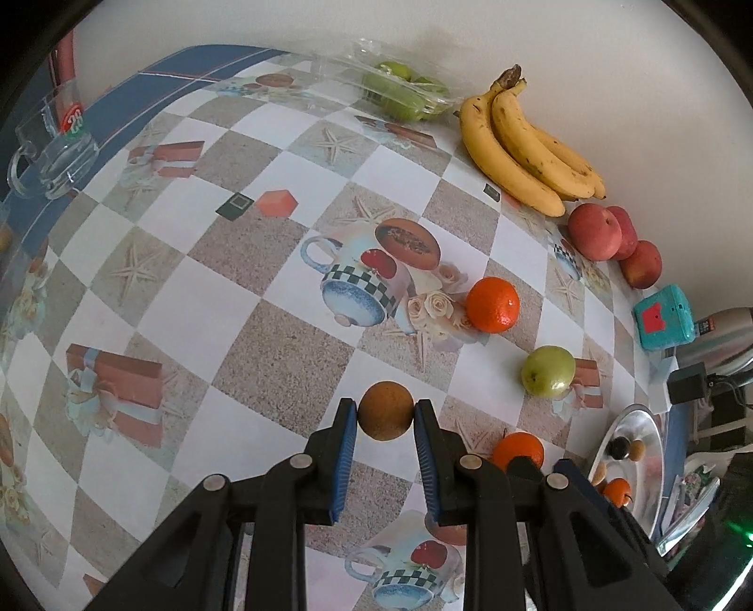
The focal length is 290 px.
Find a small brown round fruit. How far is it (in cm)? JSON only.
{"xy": [386, 410], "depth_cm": 11.6}
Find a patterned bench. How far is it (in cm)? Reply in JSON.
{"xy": [264, 372], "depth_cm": 15.6}
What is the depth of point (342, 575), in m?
0.127
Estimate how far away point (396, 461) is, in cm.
16.2
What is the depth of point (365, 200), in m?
0.213
